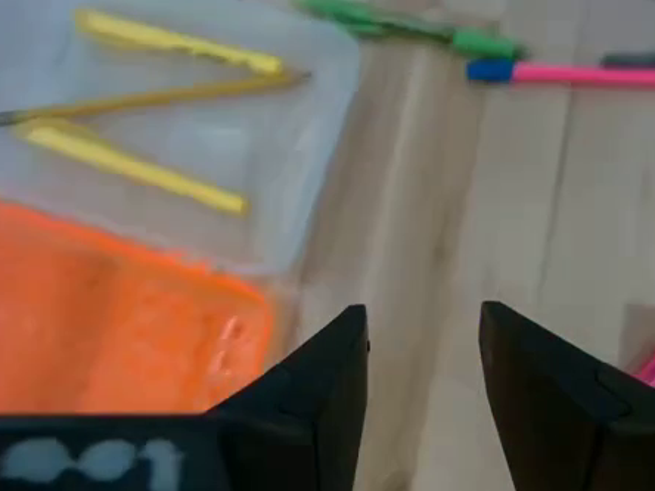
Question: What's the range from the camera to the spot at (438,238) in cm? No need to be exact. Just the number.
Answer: 25

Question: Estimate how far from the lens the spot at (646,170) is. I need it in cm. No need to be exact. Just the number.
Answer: 23

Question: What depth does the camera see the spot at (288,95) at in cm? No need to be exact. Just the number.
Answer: 27

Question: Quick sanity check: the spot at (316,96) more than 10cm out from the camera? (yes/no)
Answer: yes

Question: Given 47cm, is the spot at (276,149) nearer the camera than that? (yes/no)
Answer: yes

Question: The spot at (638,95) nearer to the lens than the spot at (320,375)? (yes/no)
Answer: no

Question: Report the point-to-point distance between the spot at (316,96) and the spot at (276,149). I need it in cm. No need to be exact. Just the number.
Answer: 4

